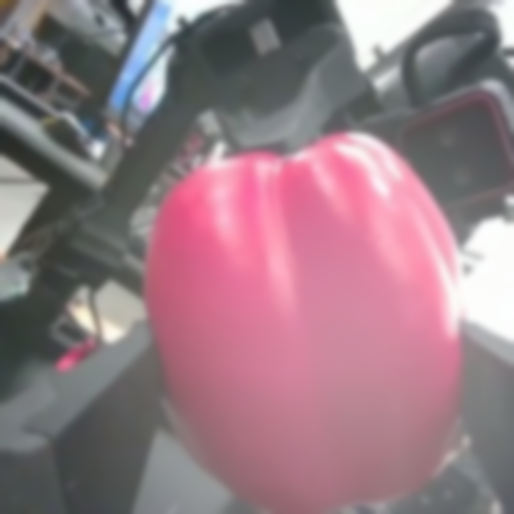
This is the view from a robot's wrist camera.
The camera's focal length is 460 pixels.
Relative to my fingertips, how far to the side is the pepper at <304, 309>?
left: 0.3 centimetres
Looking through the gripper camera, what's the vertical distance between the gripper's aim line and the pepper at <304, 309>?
up: 1.7 centimetres
